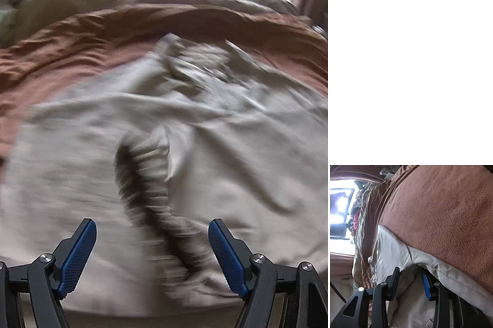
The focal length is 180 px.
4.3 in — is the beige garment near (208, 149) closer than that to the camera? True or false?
False.
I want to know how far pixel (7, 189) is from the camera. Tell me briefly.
The distance from the camera to pixel (7, 189) is 6.5 in.
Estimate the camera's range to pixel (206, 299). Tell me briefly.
The z-distance from the camera to pixel (206, 299) is 4.6 in.
